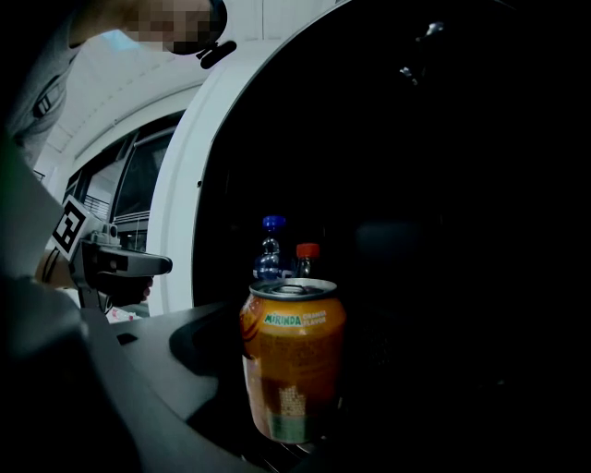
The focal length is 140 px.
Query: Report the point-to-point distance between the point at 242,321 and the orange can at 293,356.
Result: Looks like 3.3 cm.
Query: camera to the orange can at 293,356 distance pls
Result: About 5.7 cm from the camera.
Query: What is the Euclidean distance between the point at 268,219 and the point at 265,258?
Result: That's roughly 5.9 cm.
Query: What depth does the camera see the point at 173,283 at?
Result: That's 42.5 cm.
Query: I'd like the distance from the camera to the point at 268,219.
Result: The point at 268,219 sits about 21.0 cm away.
